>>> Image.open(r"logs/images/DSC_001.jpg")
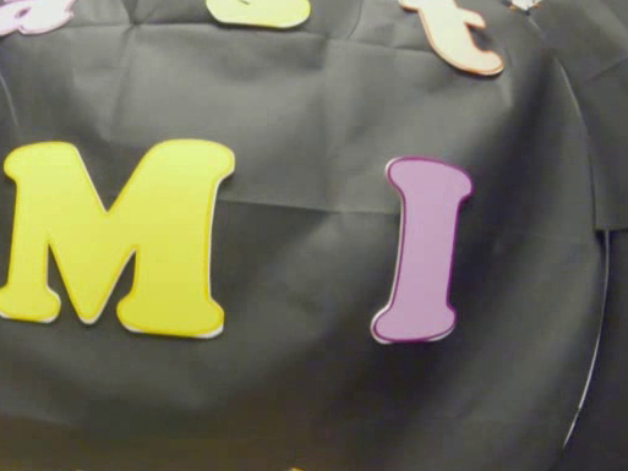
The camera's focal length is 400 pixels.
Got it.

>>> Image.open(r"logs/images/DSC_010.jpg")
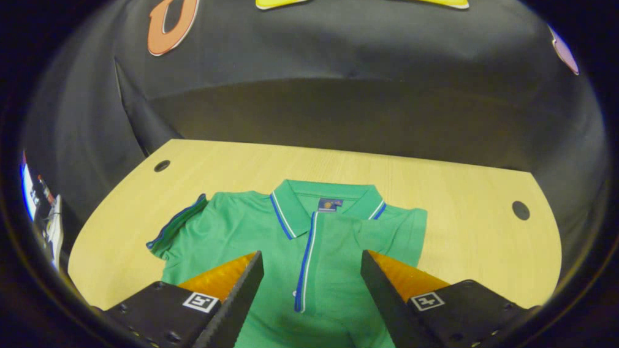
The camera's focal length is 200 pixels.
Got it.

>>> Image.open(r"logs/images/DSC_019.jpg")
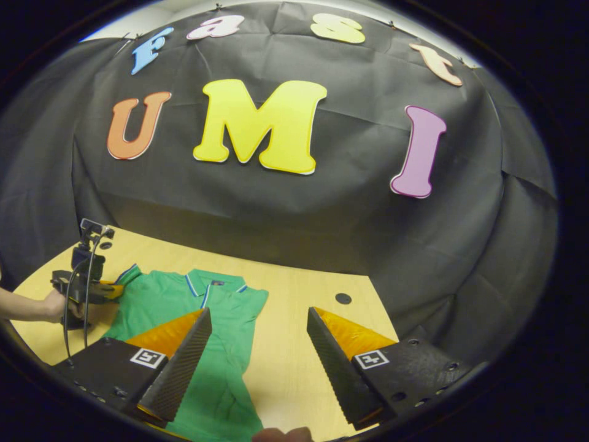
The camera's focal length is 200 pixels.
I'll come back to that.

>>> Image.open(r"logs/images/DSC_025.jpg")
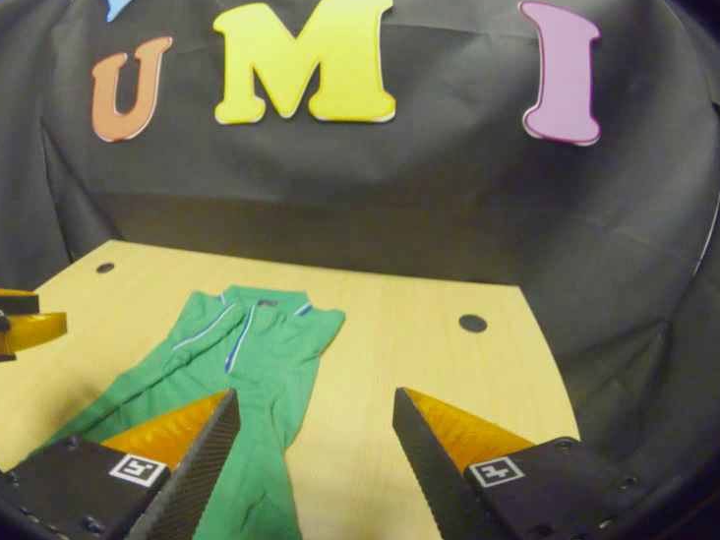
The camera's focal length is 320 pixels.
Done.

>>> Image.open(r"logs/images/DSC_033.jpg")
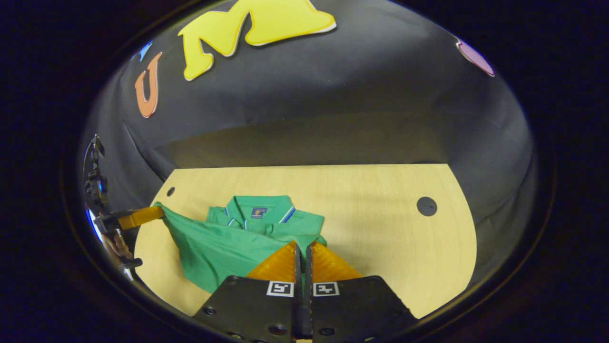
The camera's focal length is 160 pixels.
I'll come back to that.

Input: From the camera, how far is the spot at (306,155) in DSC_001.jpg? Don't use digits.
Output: Fifty-eight centimetres
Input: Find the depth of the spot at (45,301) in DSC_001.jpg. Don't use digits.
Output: Forty-three centimetres
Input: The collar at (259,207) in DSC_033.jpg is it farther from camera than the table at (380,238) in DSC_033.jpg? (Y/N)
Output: Y
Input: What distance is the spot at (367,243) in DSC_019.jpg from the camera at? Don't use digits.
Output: Fifty-nine centimetres
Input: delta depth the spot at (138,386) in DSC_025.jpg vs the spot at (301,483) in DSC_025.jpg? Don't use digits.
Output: Six centimetres
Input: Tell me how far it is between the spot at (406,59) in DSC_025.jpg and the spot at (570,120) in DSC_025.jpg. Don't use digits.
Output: Thirty centimetres
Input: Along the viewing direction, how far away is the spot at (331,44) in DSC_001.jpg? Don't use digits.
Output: Sixty-seven centimetres
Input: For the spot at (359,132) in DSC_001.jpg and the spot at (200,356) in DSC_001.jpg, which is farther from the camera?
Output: The spot at (359,132) in DSC_001.jpg
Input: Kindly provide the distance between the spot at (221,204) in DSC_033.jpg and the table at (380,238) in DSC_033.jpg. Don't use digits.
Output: Thirty-eight centimetres
